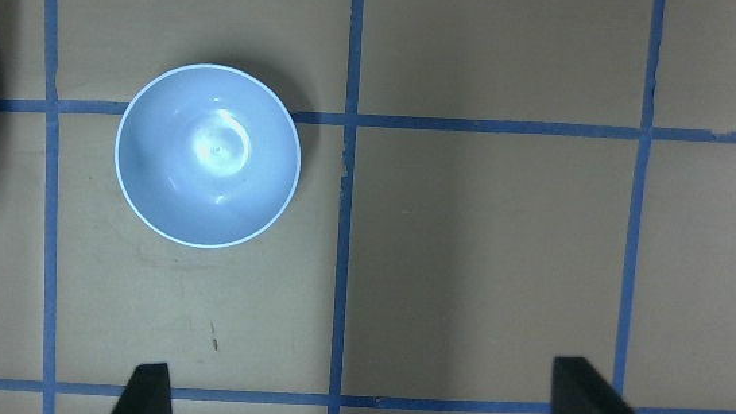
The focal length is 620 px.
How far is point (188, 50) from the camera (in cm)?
50.0
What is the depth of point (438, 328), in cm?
52.4
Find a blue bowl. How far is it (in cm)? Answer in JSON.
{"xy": [206, 139], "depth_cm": 50.4}
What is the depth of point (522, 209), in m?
0.51
